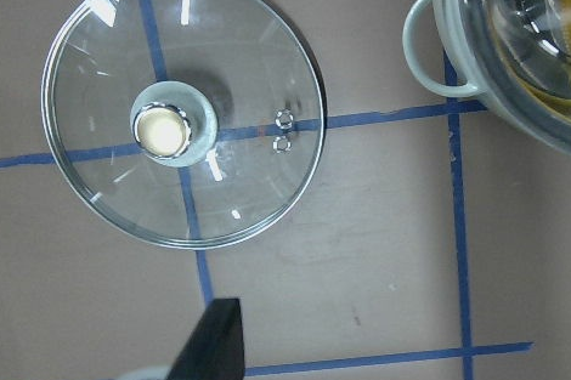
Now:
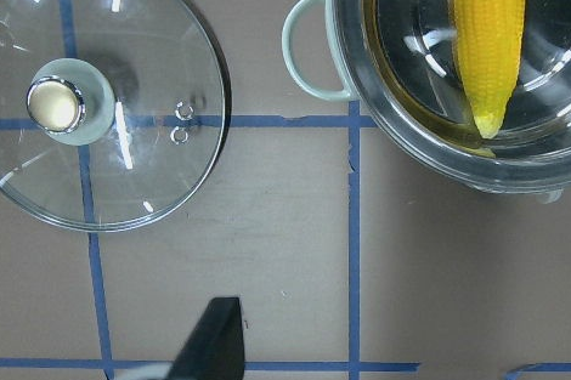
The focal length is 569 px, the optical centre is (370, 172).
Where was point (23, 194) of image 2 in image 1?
[129, 220]
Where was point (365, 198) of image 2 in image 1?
[469, 185]
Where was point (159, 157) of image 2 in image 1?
[261, 167]
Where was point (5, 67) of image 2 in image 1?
[96, 95]
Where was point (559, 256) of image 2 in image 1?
out of view
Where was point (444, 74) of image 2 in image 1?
[556, 52]
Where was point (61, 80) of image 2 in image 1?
[163, 105]
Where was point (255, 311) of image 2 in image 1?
[364, 307]
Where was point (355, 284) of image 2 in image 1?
[466, 271]
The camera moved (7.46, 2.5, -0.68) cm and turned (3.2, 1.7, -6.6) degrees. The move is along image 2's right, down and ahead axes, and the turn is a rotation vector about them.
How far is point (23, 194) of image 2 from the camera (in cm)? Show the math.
Match in image 1: (129, 220)
Lens distortion: small
Without the rotation = (129, 220) rotated by (-3.2, -1.7, 6.6) degrees = (102, 223)
Disparity in x = 102 - 23 = 79 px
Pixels from centre = 102 - 370 = -268 px
Depth = (focal length * move right - pixels from centre * move ahead) / disparity = (569 * 7.46 - (-268) * (-0.68)) / 79 = (4244.74 - 182.24) / 79 = 4062.5 / 79 = 51.4 cm
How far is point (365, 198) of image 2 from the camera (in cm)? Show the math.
Match in image 1: (469, 185)
Lens distortion: small
Without the rotation = (469, 185) rotated by (-3.2, -1.7, 6.6) degrees = (448, 227)
Disparity in x = 448 - 365 = 83 px
Pixels from centre = 448 - 370 = 78 px
Depth = (focal length * move right - pixels from centre * move ahead) / disparity = (569 * 7.46 - 78 * (-0.68)) / 83 = (4244.74 - (-53.04)) / 83 = 4297.78 / 83 = 51.8 cm
